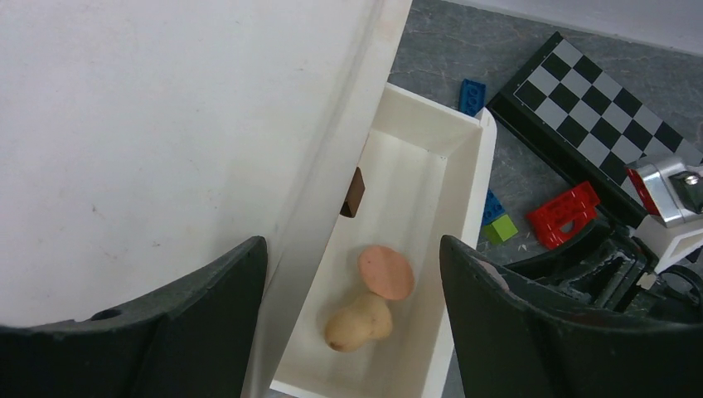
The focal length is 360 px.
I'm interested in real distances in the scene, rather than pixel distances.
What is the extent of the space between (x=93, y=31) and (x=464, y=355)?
0.210 meters

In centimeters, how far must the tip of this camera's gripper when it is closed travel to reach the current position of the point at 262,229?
4.0

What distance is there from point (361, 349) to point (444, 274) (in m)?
0.196

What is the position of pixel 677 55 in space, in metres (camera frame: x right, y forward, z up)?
(0.536, 0.594, 0.243)

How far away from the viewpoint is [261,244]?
137mm

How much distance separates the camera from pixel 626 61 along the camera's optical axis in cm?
56.9

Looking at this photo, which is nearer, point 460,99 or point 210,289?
point 210,289

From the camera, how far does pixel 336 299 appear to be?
0.308m

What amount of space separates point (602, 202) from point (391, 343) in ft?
1.139

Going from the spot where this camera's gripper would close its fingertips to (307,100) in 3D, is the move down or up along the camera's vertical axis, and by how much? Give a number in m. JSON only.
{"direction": "up", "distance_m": 0.068}

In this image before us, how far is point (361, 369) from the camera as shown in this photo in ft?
0.994

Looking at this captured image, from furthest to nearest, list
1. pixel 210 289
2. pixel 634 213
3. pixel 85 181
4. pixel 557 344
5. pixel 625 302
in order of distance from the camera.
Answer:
pixel 634 213, pixel 625 302, pixel 85 181, pixel 210 289, pixel 557 344

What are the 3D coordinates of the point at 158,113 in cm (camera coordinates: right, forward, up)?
(-9.0, 16.2, 4.0)

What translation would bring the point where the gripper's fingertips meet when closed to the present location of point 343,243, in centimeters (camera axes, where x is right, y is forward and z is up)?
(-1.0, 17.4, -2.0)

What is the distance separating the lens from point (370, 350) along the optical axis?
0.307m

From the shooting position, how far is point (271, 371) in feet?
0.450

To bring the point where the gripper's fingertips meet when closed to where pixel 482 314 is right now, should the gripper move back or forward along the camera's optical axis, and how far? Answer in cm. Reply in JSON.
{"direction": "back", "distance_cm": 5.1}

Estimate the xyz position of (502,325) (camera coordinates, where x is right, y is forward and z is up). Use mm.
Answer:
(35, 85, -30)

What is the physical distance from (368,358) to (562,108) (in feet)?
1.313

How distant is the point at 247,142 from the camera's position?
166 mm

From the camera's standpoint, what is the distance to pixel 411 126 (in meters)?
0.339

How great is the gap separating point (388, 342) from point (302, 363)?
7.6cm

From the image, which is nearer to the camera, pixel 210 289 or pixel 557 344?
pixel 557 344

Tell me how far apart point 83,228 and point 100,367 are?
0.117 metres

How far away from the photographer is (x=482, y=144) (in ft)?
1.066

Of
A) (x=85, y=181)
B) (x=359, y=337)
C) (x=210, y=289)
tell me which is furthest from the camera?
(x=359, y=337)
